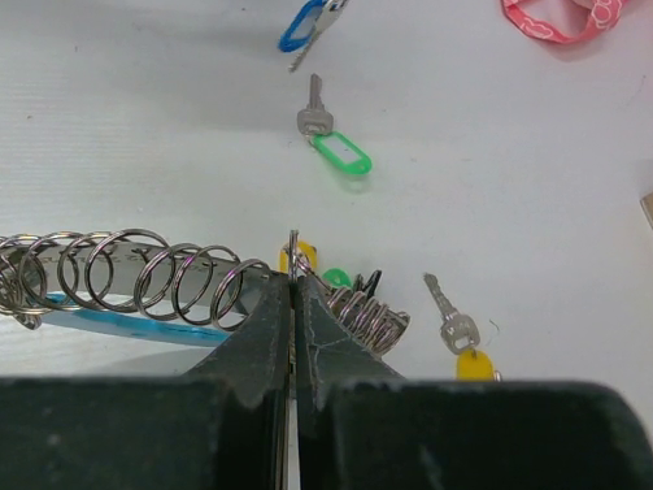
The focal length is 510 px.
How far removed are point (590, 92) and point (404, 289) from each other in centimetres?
27.2

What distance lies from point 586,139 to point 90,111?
0.379 meters

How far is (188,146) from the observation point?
311 millimetres

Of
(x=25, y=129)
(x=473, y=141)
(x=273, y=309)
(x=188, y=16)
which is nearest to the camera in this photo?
(x=273, y=309)

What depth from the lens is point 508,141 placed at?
39.6 centimetres

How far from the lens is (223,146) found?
0.318 meters

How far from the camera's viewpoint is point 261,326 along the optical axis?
4.04 inches

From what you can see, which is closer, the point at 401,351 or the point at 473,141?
the point at 401,351

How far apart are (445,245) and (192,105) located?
0.190 m

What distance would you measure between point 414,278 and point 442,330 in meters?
0.036

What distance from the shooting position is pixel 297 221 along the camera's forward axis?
31.5cm

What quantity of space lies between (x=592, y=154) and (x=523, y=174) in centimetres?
7.7

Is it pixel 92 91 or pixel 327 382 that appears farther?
pixel 92 91

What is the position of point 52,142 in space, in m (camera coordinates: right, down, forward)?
(-0.160, -0.060, 0.285)

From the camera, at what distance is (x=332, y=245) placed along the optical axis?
317mm

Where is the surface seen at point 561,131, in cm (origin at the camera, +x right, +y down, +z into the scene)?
(19.1, -9.2, 41.8)

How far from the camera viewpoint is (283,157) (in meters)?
0.328

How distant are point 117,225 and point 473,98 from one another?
0.283 metres

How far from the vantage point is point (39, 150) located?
282mm

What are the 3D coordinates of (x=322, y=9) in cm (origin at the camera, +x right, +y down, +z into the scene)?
(-0.2, -12.1, 25.6)

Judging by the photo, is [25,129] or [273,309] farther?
[25,129]

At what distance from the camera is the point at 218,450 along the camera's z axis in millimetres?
34

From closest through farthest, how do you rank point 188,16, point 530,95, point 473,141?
1. point 188,16
2. point 473,141
3. point 530,95
